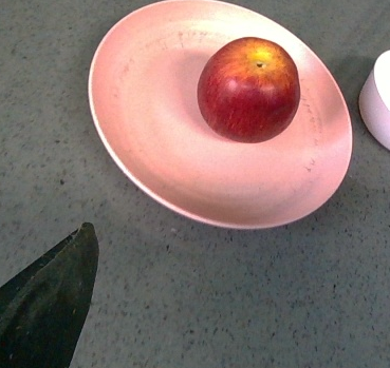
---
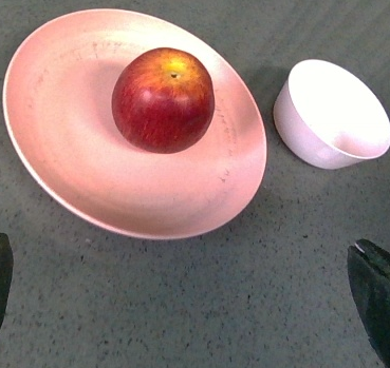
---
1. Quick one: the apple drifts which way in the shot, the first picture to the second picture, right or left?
left
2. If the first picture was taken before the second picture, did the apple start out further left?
no
